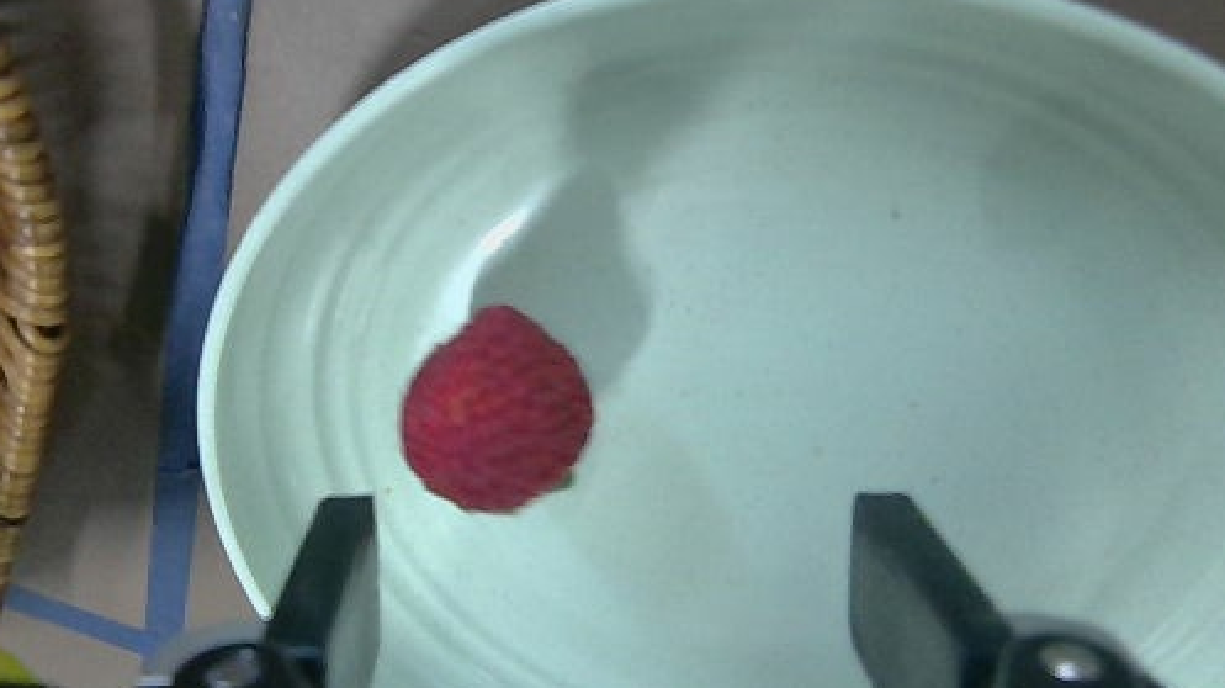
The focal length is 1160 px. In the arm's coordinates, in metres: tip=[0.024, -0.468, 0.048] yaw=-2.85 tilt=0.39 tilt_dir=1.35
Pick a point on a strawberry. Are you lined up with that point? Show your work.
Strawberry: at (499, 415)
Going straight down, the gripper lands at: (655, 361)
Offset right in the image ≈ -0.022 m
Offset up in the image ≈ 0.003 m
Image right, in the arm's axes = (cos(yaw), sin(yaw)) = (cos(-2.85), sin(-2.85)) = (-0.958, -0.287)
Image up, in the arm's axes = (-sin(yaw), cos(yaw)) = (0.287, -0.958)
Move = offset right × image right + offset up × image up = -0.022 × (-0.958, -0.287) + 0.003 × (0.287, -0.958) = (0.022, 0.003) m
New position = tip + move = (0.024, -0.468) + (0.022, 0.003) = (0.046, -0.465) m
Distance to move = √(0.022² + 0.003²) = 0.022 m
Lined up (within 0.02 m)? 0.022 ≥ 0.02, so no
